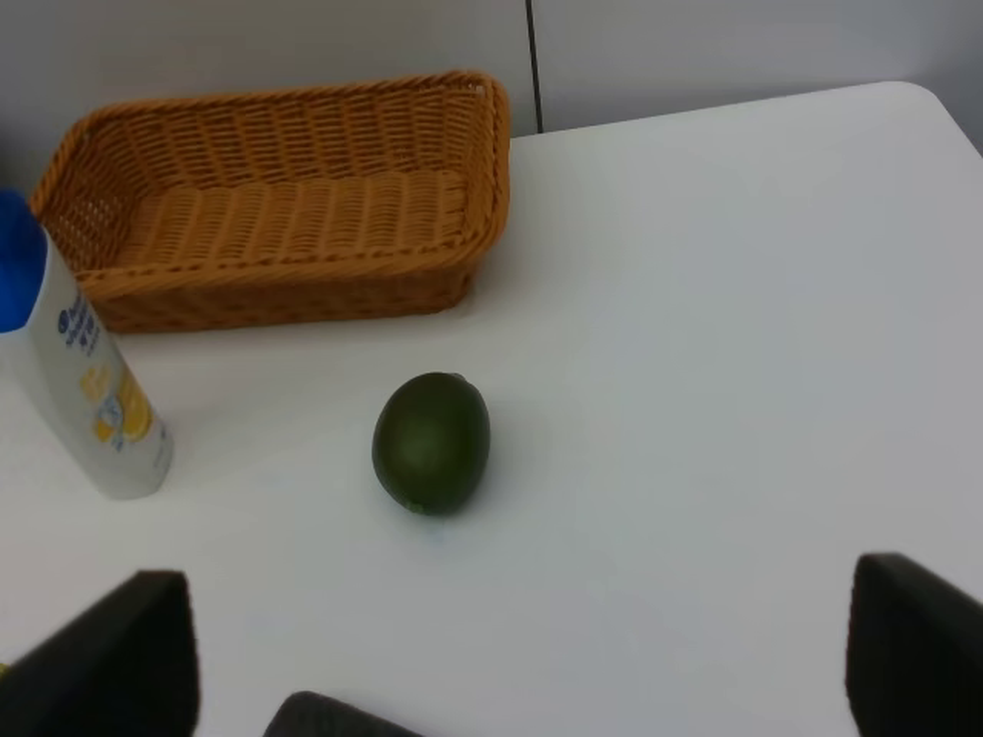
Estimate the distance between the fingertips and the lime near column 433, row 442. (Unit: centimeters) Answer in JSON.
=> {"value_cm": 31.1}
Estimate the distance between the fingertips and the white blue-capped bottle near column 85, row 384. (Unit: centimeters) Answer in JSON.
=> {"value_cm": 35.5}
